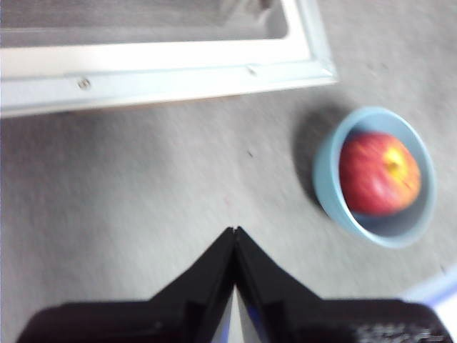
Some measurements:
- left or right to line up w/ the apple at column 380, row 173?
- Right.
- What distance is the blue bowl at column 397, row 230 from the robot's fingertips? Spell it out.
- Twenty-one centimetres.
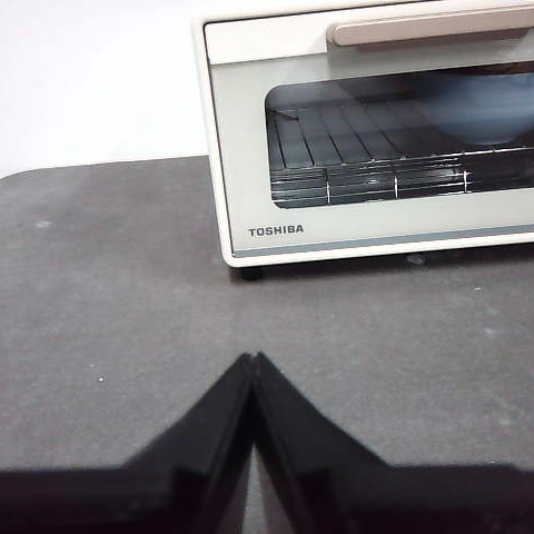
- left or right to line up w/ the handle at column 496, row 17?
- Right.
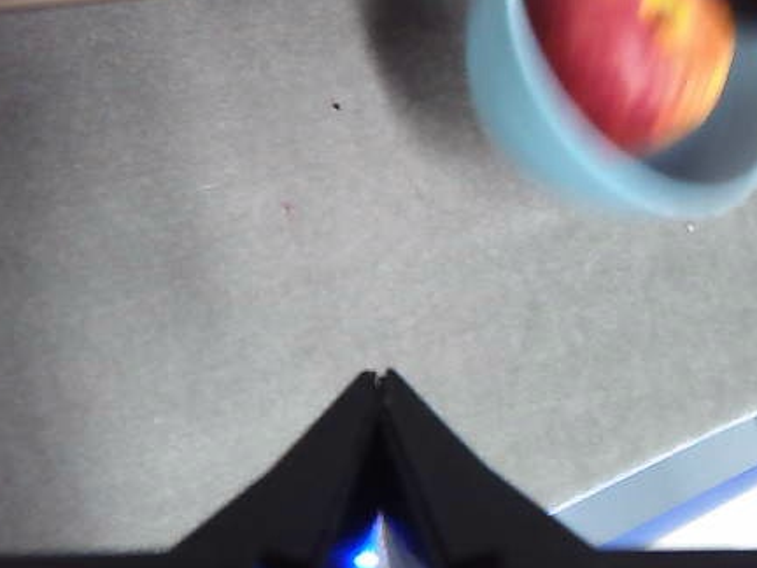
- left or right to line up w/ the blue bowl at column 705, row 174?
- Right.
